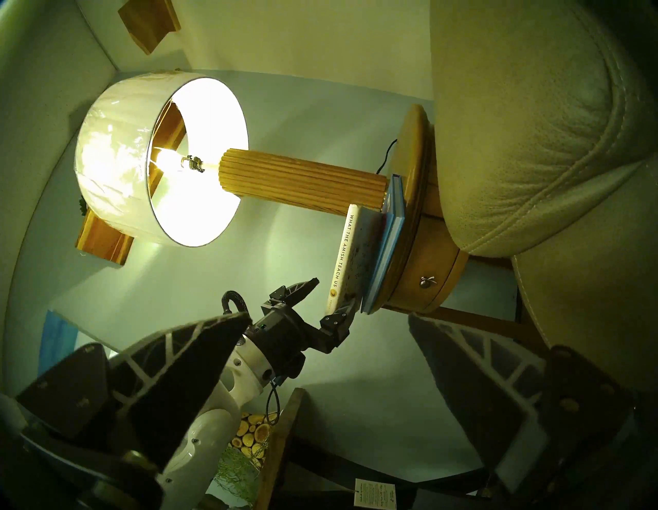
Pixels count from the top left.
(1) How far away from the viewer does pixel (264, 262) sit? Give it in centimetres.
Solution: About 94.8 centimetres
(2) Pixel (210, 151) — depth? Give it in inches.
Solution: About 33.2 inches
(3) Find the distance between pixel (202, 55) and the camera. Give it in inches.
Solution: About 47.1 inches
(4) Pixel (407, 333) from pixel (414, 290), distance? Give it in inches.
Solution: About 19.4 inches
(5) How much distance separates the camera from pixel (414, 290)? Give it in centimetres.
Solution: About 44.5 centimetres
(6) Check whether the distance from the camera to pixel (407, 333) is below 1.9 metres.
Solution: Yes
